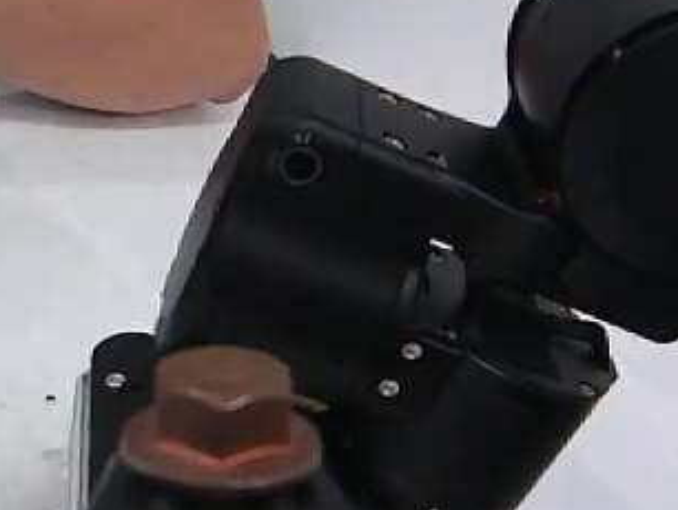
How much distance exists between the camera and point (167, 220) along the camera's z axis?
1.980 ft

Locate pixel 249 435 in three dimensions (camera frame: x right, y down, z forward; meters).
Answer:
(-0.008, 0.017, 0.103)

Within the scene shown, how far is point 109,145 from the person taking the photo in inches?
25.00

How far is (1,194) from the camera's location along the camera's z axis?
0.53 metres

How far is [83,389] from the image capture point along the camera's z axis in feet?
0.93

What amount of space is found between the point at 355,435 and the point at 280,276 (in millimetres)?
58

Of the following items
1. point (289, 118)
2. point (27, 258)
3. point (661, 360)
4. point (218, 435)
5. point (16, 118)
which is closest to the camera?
point (218, 435)

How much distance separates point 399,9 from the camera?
31.68 inches

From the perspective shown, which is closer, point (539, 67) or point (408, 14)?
point (539, 67)

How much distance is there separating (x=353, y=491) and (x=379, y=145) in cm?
9.5

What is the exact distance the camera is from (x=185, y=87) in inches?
26.21

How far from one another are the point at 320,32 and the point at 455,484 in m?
0.62

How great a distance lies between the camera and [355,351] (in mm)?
252

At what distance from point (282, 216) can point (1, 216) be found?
0.32 metres

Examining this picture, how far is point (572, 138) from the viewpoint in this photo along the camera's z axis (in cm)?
23.4

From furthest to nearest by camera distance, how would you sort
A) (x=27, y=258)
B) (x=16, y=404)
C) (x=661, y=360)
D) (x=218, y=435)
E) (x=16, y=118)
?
(x=661, y=360), (x=16, y=118), (x=27, y=258), (x=16, y=404), (x=218, y=435)

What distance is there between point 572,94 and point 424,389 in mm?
75

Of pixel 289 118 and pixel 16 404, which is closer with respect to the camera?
pixel 289 118

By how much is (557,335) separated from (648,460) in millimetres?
451

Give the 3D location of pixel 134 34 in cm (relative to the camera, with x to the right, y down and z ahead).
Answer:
(-11.5, -12.5, 60.8)

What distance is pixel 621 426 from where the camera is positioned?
0.70 m

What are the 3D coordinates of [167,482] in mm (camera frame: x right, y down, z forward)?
(-16, 21, 100)
